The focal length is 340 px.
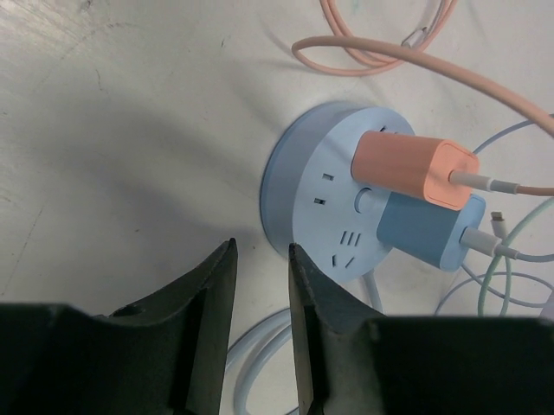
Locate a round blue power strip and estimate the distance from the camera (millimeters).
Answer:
(334, 212), 176 millimeters

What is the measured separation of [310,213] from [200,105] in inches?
2.83

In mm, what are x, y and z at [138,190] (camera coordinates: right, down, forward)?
(-58, -8, 144)

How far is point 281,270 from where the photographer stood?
8.18 inches

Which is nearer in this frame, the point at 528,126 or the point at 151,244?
the point at 151,244

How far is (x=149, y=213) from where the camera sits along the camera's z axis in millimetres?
150

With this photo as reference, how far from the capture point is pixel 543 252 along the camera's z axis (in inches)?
20.27

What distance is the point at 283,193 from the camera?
0.541 feet

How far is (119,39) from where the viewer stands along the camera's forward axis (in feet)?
0.406

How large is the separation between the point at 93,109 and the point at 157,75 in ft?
0.091

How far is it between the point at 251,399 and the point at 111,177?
17.8cm

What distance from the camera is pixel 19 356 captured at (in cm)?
3.1

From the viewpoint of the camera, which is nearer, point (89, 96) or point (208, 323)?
point (208, 323)

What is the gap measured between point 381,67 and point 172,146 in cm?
13.3

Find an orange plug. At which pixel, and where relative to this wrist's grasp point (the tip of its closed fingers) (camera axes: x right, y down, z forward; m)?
[413,169], offset (0.064, -0.035, -0.006)

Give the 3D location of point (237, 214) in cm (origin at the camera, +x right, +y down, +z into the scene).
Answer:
(-2.0, 0.3, 17.7)

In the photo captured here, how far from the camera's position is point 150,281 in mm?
160

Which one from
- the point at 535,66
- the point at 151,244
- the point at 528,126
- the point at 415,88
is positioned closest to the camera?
the point at 151,244

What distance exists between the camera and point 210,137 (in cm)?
15.6

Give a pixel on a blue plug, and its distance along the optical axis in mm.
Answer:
(431, 231), 176 mm
